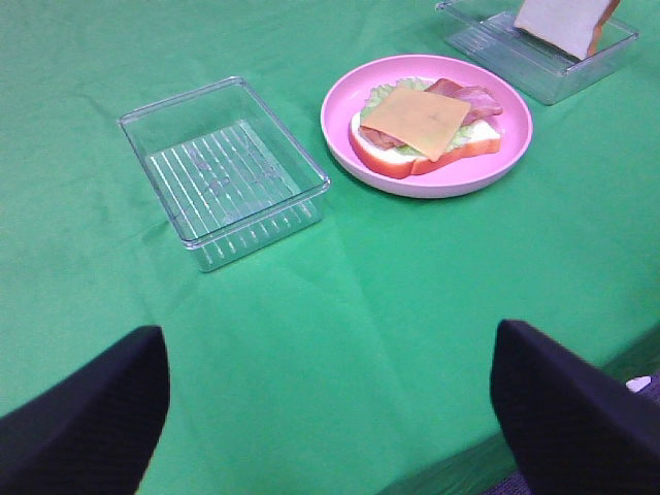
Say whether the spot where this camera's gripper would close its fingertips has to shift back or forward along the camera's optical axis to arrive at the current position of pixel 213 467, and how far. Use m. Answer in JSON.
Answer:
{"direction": "forward", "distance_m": 0.214}

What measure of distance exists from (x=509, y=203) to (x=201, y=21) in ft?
1.61

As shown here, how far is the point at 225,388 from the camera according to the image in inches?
14.53

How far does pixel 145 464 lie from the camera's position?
0.356 ft

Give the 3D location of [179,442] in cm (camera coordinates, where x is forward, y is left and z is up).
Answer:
(34.6, 10.0, -14.7)

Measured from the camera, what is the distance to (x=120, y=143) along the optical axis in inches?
21.46

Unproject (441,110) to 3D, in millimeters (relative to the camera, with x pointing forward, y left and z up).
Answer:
(519, -116, 116)

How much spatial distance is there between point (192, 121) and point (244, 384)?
0.948ft

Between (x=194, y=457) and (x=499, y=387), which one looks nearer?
(x=499, y=387)

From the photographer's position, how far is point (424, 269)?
1.415 ft

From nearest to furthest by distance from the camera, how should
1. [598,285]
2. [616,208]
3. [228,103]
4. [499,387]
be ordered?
[499,387] → [598,285] → [616,208] → [228,103]

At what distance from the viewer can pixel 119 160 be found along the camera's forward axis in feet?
1.73

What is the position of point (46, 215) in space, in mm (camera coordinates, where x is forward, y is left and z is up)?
(482, 264, 9)

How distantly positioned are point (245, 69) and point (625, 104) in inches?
17.25

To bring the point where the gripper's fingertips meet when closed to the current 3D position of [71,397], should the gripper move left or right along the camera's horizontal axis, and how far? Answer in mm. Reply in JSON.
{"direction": "left", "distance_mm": 42}

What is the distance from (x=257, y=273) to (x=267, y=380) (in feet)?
0.31

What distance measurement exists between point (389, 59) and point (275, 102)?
0.14m

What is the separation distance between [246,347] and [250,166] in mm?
199

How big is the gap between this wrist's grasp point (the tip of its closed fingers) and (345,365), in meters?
0.27

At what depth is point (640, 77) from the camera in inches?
23.55

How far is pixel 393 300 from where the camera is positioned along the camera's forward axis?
0.41 m

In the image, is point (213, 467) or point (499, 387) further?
point (213, 467)

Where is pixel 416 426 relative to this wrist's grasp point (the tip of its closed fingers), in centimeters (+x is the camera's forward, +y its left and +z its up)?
(22.9, -6.0, -10.6)

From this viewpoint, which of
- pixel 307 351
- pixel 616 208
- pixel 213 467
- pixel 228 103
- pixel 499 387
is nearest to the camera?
pixel 499 387

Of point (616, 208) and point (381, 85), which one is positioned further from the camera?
point (381, 85)

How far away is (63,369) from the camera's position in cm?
38.1

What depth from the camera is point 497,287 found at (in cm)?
41.9
